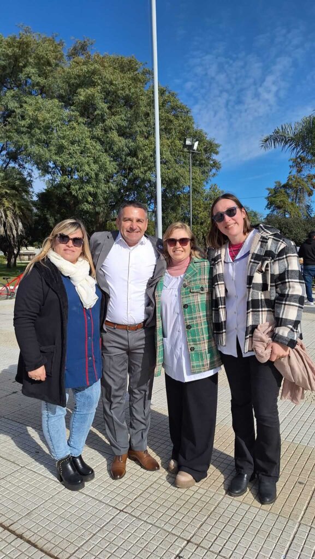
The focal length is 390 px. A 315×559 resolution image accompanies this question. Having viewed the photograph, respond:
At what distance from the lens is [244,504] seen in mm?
2363

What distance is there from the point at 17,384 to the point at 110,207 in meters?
19.5

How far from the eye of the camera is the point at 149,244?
2.85 m

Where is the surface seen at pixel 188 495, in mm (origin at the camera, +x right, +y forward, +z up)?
(196, 2477, -1383)

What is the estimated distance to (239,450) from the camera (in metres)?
2.58

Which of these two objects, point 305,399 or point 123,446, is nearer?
point 123,446

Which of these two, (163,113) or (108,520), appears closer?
(108,520)

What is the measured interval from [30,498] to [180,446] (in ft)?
3.37

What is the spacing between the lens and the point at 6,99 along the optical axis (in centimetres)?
2245

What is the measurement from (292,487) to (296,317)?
3.93 feet

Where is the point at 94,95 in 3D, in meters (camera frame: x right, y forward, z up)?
(-3.28, 20.22, 9.64)

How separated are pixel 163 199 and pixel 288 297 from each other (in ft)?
74.1

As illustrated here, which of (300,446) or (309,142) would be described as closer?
(300,446)

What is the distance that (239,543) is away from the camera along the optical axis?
204 centimetres

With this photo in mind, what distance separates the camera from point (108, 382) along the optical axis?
2775mm

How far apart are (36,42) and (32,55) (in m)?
1.01

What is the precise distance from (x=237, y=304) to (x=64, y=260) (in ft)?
3.78

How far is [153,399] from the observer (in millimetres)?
4113

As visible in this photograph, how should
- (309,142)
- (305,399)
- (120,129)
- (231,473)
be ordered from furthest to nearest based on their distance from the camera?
1. (120,129)
2. (309,142)
3. (305,399)
4. (231,473)

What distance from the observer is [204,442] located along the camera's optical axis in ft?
8.50

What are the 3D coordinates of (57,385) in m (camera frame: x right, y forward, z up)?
(-0.63, 2.44, -0.67)

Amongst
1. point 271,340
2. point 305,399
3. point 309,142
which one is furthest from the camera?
point 309,142

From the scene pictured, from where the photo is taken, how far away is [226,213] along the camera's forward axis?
2395 millimetres
